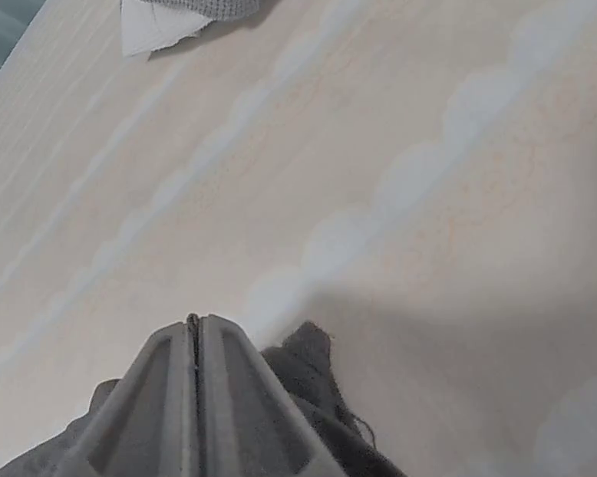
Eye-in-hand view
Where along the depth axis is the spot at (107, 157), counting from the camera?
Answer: 23.1 cm or so.
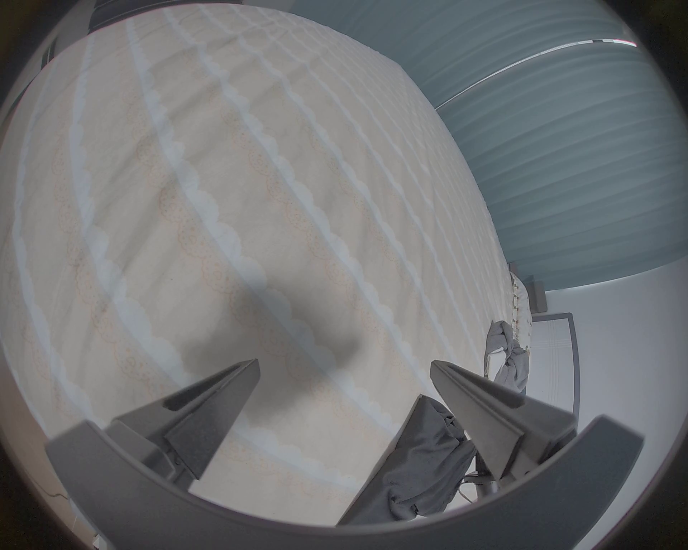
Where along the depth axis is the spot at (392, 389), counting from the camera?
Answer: 18.0 cm or so.
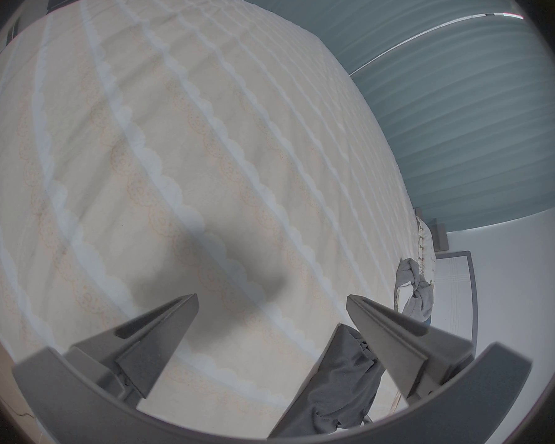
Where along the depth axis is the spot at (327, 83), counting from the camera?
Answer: 38.5 cm or so.
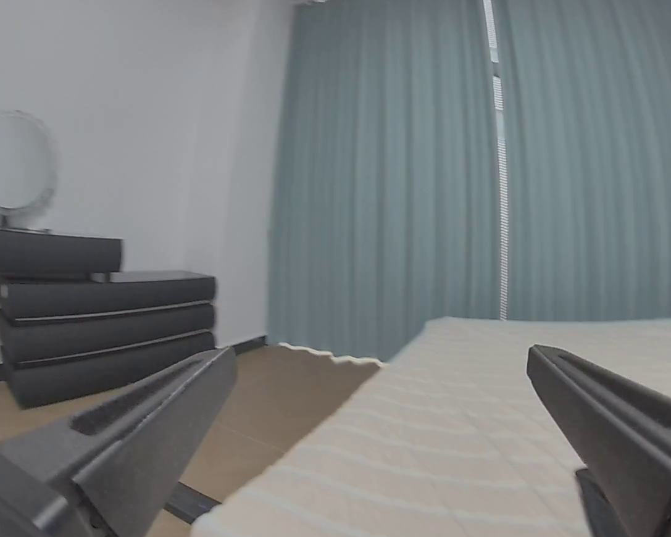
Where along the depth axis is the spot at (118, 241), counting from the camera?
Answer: 150.5 cm or so.
